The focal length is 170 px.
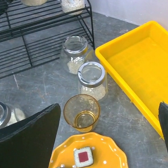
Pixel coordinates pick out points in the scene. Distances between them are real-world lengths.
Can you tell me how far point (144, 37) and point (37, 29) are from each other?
0.39 m

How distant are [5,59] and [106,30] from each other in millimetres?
365

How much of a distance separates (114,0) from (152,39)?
7.71 inches

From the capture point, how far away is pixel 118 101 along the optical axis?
0.49m

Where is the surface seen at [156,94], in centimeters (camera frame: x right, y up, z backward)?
(21.8, -3.1, -48.3)

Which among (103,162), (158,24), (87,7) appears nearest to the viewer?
(103,162)

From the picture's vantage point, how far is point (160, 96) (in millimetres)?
478

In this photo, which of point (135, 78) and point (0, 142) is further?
point (135, 78)

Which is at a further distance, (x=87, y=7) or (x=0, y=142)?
(x=87, y=7)

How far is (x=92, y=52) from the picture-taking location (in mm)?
510

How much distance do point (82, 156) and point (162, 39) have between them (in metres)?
0.44

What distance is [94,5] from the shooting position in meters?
0.68

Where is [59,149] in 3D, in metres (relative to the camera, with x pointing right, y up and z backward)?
(-0.057, -0.158, -0.422)

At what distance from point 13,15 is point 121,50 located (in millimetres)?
457

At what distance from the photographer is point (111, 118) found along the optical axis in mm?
465

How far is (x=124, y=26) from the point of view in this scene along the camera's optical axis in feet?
2.09

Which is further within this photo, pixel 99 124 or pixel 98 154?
pixel 99 124

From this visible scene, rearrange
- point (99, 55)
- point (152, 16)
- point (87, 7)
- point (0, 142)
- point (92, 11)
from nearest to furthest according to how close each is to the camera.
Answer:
point (0, 142), point (87, 7), point (99, 55), point (152, 16), point (92, 11)

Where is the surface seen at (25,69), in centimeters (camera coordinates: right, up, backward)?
(-18.2, 4.7, -57.3)

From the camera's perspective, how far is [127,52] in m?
0.57

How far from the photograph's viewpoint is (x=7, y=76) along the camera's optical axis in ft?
1.86

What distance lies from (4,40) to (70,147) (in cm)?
44.8

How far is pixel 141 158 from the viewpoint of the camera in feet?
1.33
